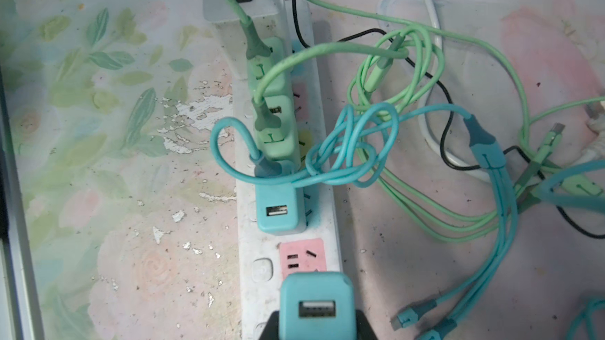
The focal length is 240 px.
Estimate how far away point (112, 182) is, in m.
0.23
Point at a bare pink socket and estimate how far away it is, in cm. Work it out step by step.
Location: (301, 256)
Opposite edges: (280, 261), (325, 256)
Span in pixels = sqrt((325 - 280)^2 + (261 - 256)^2) = 45 px
Real span: about 3.4 cm
Depth = focal length * real span / span in pixels = 240 * 3.4 / 45 = 18.1 cm
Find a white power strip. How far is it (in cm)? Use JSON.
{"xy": [249, 237], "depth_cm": 18.2}
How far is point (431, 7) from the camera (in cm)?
23.9
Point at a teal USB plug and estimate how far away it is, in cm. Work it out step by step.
Location: (315, 314)
Opposite edges: (278, 329), (356, 329)
Span in pixels = 356 - 278 = 78 px
Real span: about 2.5 cm
Depth = focal length * real span / span in pixels = 240 * 2.5 / 78 = 7.7 cm
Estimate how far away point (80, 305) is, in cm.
21.2
